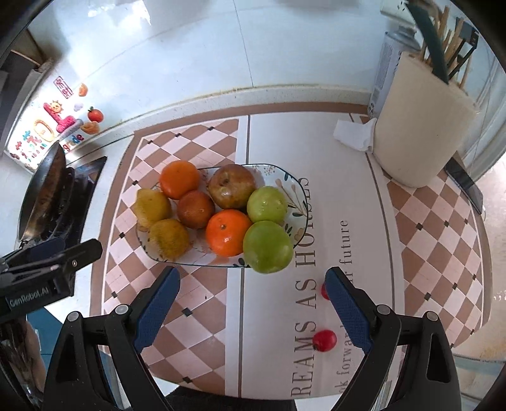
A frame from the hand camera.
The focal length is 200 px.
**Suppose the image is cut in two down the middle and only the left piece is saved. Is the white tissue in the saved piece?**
no

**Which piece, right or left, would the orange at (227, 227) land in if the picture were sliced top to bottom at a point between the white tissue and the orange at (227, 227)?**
left

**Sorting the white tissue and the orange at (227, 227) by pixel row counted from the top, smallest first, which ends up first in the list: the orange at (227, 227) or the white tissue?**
the white tissue

